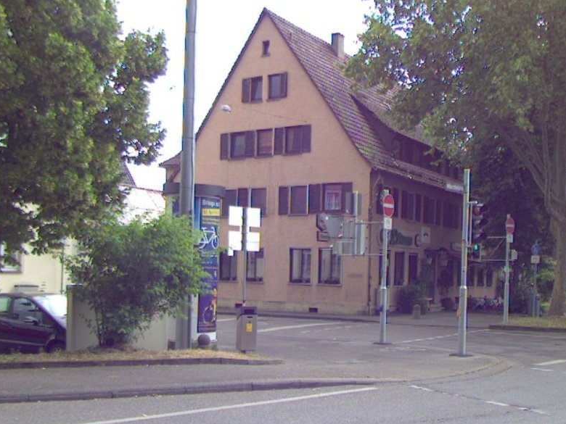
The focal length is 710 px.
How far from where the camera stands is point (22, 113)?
400 inches

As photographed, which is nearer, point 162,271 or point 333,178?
point 162,271

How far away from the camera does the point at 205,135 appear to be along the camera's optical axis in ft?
125

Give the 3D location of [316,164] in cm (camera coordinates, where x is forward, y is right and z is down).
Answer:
(3414, 160, -211)

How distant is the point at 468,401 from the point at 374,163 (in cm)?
2364

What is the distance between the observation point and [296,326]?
23.6 meters

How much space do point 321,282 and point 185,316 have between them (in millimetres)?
19138

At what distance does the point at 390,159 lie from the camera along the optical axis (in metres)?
34.7

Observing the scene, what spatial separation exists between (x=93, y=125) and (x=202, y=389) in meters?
4.62

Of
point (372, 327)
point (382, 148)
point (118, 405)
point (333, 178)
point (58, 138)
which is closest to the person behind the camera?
point (118, 405)

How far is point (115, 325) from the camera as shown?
1151 cm

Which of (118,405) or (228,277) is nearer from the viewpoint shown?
(118,405)

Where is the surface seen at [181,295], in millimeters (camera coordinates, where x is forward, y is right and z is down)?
(14631, -2093, 1653)

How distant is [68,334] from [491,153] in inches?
1112

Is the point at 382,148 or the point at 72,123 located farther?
the point at 382,148

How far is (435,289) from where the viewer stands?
3935 centimetres

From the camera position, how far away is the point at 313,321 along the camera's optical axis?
25608 mm

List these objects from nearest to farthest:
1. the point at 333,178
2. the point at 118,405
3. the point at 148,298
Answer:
1. the point at 118,405
2. the point at 148,298
3. the point at 333,178

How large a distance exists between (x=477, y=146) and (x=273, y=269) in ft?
39.4

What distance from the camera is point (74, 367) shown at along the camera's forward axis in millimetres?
10097

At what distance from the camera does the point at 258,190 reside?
36131 millimetres

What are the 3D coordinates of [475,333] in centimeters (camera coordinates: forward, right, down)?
(2186, 599, 363)

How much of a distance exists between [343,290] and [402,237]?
15.3 ft
